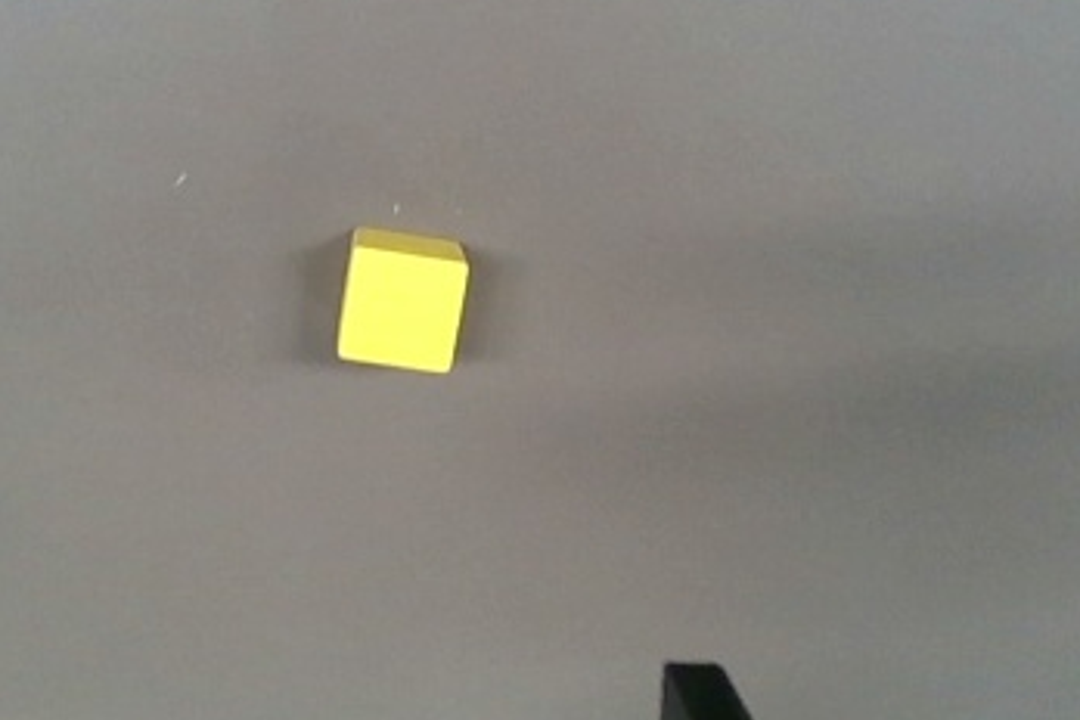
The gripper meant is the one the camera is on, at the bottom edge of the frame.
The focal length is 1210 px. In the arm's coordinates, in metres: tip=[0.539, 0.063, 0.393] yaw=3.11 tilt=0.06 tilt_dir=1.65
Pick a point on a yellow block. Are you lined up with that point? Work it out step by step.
Yellow block: at (408, 280)
Going straight down, the gripper lands at: (359, 256)
Offset right in the image ≈ 0.019 m
Offset up in the image ≈ -0.010 m
Image right, in the arm's axes = (cos(yaw), sin(yaw)) = (cos(3.11), sin(3.11)) = (-1.000, 0.032)
Image up, in the arm's axes = (-sin(yaw), cos(yaw)) = (-0.032, -1.000)
Move = offset right * image right + offset up * image up = 0.019 * (-1.000, 0.032) + (-0.010) * (-0.032, -1.000) = (-0.019, 0.011) m
Goal = tip + move = (0.539, 0.063) + (-0.019, 0.011) = (0.520, 0.074) m
Length of the move = sqrt((-0.019)^2 + 0.011^2) = 0.022 m
Lined up (within 0.02 m)? 0.022 >= 0.02, so no
